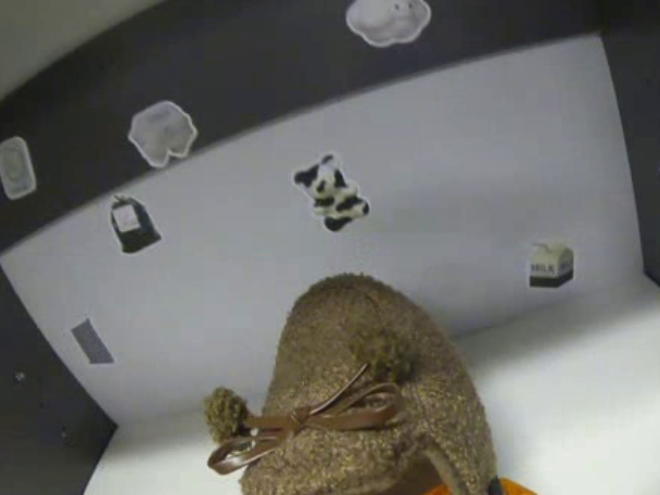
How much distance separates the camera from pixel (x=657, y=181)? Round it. Roughly 10in.
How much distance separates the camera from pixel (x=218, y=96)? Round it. Roughly 12in.
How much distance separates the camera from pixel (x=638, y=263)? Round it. Roughly 13in.
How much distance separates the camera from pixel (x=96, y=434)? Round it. Roughly 15in.
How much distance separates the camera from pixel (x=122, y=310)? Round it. Roughly 15in.
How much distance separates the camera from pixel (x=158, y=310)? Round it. Roughly 15in.
